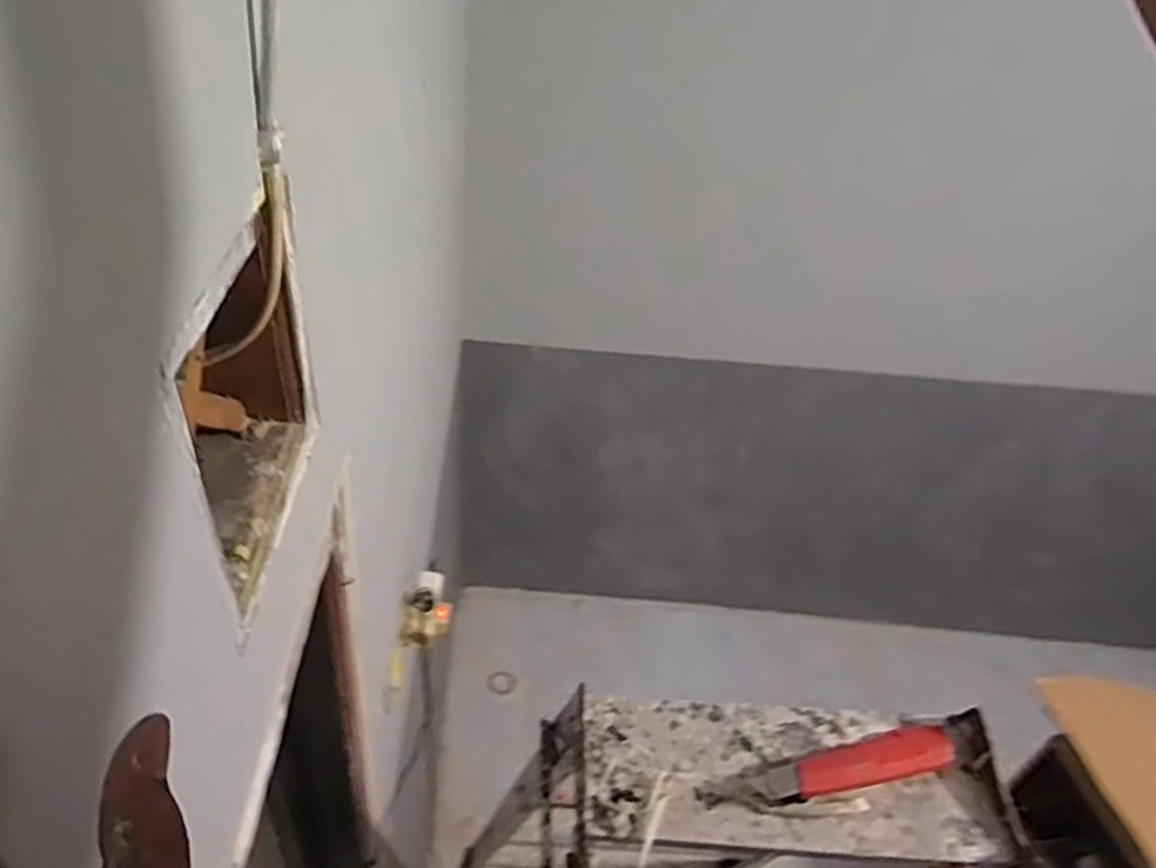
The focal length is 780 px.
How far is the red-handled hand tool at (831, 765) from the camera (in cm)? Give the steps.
Edges: (704, 798), (952, 739)
Physical span across the view ≈ 18.0 cm
Span in the image = sqrt((952 - 704)^2 + (798 - 739)^2) = 255 px
Distance = focal length * physical span / span in the image = 780 * 18.0 / 255 = 55.1 cm
